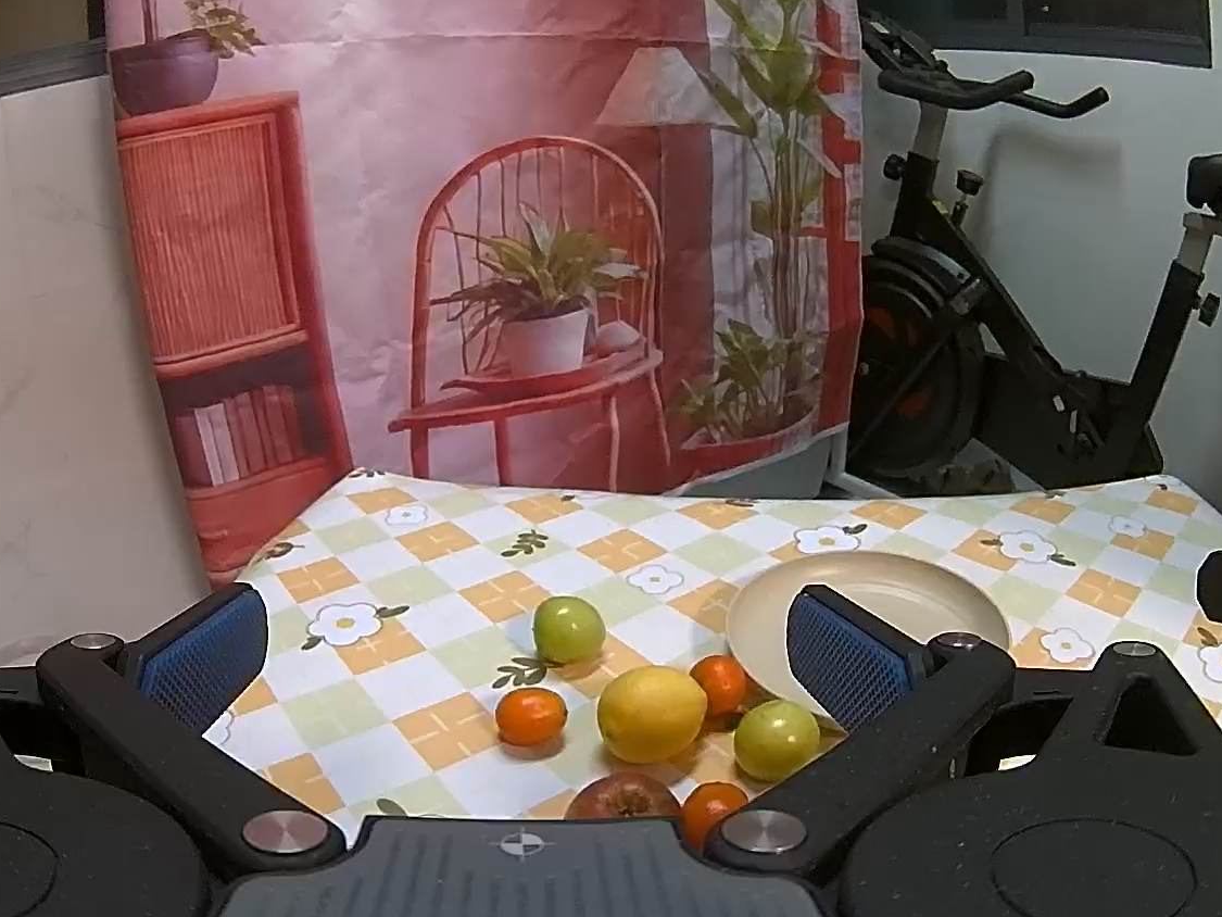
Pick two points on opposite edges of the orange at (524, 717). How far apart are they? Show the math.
Physical size ≈ 4.1 cm
Edge pixels: (494, 717), (565, 717)
Apparent size = 565 - 494 = 71 px
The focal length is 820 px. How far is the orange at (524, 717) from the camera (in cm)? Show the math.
Distance = focal length × physical size / apparent size = 820 × 4.1 / 71 = 47.4 cm
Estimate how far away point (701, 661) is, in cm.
46.8
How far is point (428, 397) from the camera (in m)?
1.086
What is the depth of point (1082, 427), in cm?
119.6
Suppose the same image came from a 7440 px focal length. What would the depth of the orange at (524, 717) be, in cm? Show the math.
Distance = focal length × physical size / apparent size = 7440 × 4.1 / 71 = 429.6 cm
